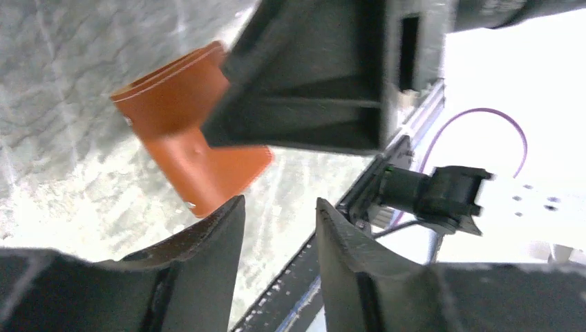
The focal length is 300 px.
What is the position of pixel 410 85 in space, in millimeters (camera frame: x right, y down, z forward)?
(48, -33, 120)

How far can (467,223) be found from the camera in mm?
361

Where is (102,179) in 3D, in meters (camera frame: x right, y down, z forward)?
(-0.117, 0.007, 0.182)

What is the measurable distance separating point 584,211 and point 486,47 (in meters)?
0.350

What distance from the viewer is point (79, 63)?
162 mm

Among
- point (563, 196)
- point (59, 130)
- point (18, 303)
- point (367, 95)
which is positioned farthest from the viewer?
point (563, 196)

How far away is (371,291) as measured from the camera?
4.6 cm

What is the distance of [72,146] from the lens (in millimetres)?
167

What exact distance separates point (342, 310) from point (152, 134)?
16.0cm

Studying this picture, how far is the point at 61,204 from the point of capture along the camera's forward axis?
0.556 ft

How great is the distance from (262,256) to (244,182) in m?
0.109

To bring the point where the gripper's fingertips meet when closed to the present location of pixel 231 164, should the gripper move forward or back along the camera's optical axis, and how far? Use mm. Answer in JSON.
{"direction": "forward", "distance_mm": 74}

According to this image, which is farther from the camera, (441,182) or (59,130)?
(441,182)

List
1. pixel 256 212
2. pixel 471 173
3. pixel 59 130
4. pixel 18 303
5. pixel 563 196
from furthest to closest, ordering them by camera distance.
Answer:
pixel 471 173
pixel 563 196
pixel 256 212
pixel 59 130
pixel 18 303

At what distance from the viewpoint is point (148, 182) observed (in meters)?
0.204

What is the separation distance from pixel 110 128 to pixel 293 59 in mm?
132

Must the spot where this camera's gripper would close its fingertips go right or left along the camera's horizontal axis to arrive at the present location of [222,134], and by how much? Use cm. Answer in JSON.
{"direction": "left", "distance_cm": 2.4}

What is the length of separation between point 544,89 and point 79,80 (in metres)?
0.652

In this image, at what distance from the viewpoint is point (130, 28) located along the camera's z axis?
0.578 ft

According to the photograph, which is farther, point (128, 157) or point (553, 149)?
point (553, 149)

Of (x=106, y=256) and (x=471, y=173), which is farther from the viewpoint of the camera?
(x=471, y=173)

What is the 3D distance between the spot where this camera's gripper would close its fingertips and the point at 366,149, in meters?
0.052

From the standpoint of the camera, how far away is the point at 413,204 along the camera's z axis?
0.419 meters

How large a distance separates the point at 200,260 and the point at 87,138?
142 millimetres

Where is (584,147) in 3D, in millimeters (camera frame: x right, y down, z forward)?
(512, -35, 517)

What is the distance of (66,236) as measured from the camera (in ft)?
0.572

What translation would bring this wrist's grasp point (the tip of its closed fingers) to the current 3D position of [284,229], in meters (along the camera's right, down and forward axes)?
(-0.002, 0.049, 0.175)
